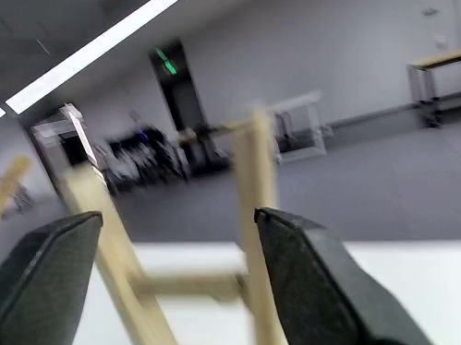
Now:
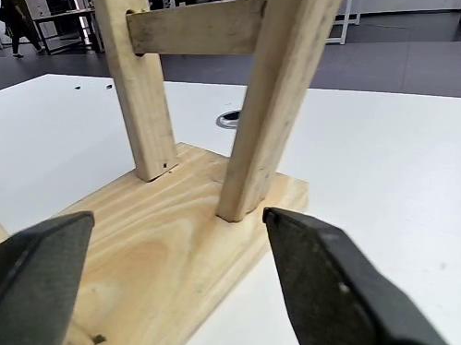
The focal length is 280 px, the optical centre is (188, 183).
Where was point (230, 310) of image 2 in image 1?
out of view
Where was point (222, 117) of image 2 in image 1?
hidden
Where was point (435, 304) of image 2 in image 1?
out of view
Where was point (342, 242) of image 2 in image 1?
on the gripper
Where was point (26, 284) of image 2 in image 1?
on the gripper
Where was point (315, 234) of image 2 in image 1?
on the gripper
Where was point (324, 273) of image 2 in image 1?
on the gripper
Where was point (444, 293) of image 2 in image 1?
out of view
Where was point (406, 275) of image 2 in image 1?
out of view
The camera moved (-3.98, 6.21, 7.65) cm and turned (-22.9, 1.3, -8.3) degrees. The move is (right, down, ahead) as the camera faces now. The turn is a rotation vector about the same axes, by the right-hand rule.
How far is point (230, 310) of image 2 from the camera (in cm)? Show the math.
In image 1: out of view, so can't triangulate
Depth ≈ 16.1 cm
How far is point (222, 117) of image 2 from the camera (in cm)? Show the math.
In image 1: hidden, so can't triangulate
Depth ≈ 36.6 cm
